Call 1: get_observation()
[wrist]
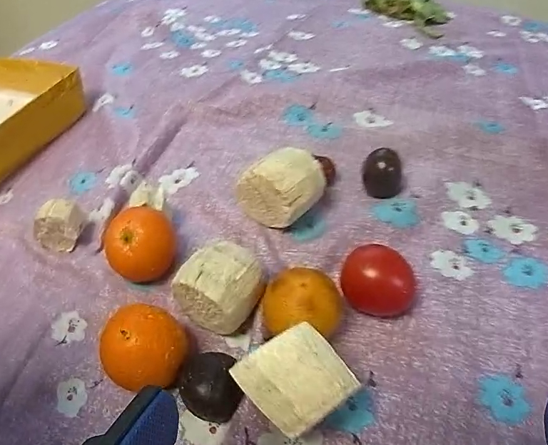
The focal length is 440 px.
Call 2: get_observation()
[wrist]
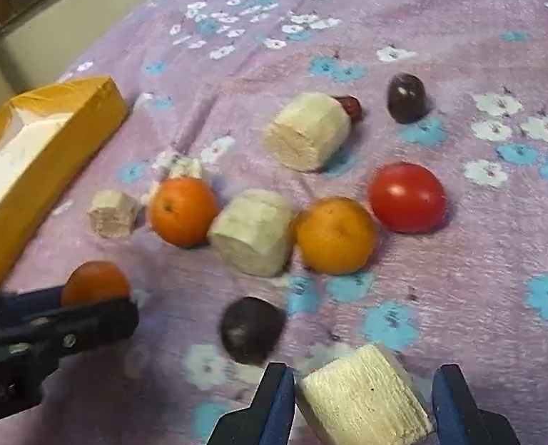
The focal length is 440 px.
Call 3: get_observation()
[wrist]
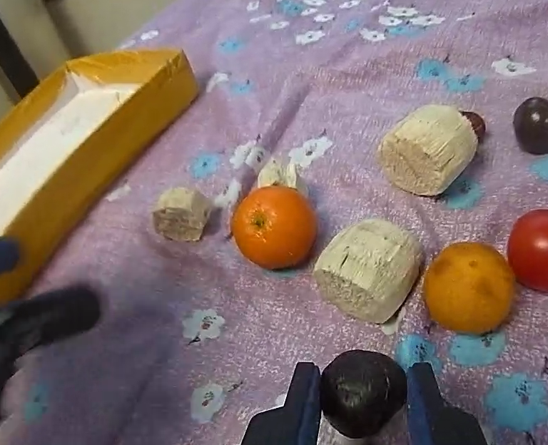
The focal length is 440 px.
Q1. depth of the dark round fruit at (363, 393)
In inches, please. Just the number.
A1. 4.4

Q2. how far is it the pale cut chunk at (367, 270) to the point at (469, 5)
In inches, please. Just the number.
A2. 11.7

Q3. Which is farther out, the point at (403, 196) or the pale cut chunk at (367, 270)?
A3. point at (403, 196)

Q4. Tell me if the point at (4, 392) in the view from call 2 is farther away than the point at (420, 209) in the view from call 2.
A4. no

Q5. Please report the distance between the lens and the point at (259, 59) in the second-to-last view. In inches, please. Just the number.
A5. 13.2

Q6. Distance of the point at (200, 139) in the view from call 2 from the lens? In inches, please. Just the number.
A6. 11.5

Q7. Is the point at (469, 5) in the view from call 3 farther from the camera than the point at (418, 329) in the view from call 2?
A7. yes

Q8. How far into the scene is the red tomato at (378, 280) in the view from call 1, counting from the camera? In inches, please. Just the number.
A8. 6.7

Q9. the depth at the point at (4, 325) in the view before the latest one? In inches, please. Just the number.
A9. 6.6

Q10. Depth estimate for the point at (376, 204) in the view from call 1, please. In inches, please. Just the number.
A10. 9.2

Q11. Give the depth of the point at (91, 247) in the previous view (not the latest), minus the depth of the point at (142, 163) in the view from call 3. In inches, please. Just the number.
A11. -1.7

